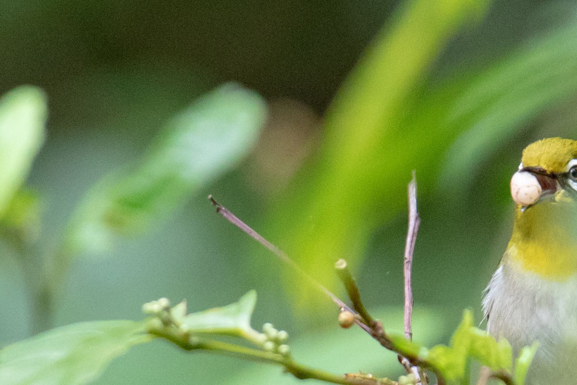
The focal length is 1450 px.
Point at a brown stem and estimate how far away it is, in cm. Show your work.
Position in the image: (408, 272)
Edge pixels: (413, 170), (417, 382)
Apparent size = sqrt((417 - 413)**2 + (382 - 170)**2) = 212 px
Physical size ~ 6.4 cm
Depth = focal length * physical size / apparent size = 1450 * 6.4 / 212 = 43.8 cm
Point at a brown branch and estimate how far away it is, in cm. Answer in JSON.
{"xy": [349, 288], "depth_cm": 35.9}
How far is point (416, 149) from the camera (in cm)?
43.9
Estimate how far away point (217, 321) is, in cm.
37.6
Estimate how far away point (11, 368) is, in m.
0.361
